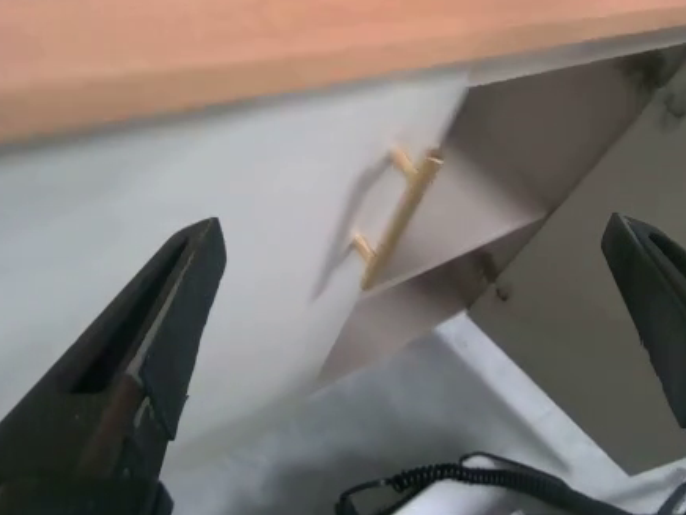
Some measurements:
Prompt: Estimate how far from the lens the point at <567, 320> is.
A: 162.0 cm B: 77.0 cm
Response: B

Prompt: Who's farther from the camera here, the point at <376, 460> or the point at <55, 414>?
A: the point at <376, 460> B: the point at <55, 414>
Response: A

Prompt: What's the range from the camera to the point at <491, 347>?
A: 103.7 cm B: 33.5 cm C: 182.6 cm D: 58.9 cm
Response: A

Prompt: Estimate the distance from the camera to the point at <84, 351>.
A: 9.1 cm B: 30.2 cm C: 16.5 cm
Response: A

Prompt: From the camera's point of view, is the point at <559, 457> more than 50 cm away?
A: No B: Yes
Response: B

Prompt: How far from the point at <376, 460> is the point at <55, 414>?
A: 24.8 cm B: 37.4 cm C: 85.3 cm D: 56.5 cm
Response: C

